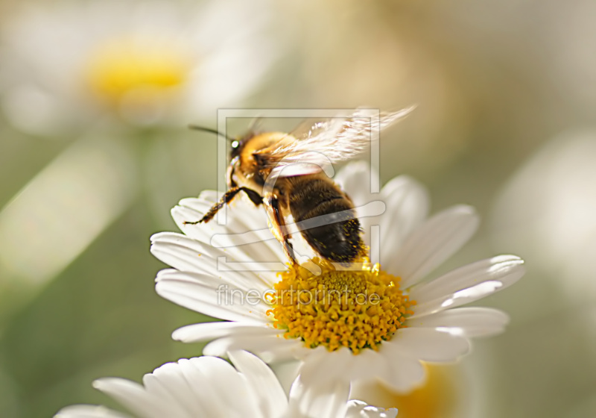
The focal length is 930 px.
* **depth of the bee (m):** 0.09
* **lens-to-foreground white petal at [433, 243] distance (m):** 0.10
